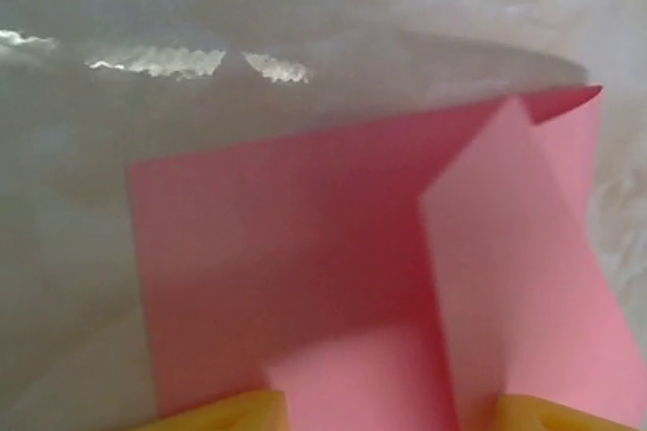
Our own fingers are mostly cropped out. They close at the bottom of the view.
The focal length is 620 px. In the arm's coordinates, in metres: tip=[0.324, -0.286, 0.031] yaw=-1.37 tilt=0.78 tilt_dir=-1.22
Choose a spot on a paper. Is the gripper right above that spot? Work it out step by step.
Paper: at (304, 257)
Where the gripper would land: (354, 395)
Offset right in the picture ~ -0.007 m
Offset up in the picture ~ 0.026 m
Picture right, in the arm's axes = (cos(yaw), sin(yaw)) = (cos(-1.37), sin(-1.37)) = (0.199, -0.980)
Picture up, in the arm's axes = (-sin(yaw), cos(yaw)) = (0.980, 0.199)
Move = offset right * picture right + offset up * picture up = -0.007 * (0.199, -0.980) + 0.026 * (0.980, 0.199) = (0.024, 0.012) m
Goal = tip + move = (0.324, -0.286) + (0.024, 0.012) = (0.348, -0.274) m
Length of the move = sqrt(0.024**2 + 0.012**2) = 0.027 m
Lined up (within 0.02 m)? 0.027 >= 0.02, so no
